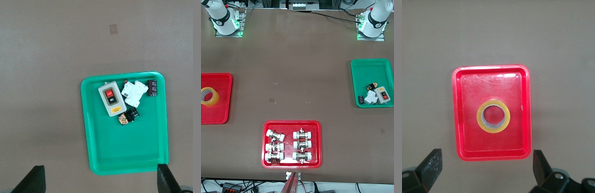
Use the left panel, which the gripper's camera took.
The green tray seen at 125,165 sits 646 mm from the camera.
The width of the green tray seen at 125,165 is 266 mm.
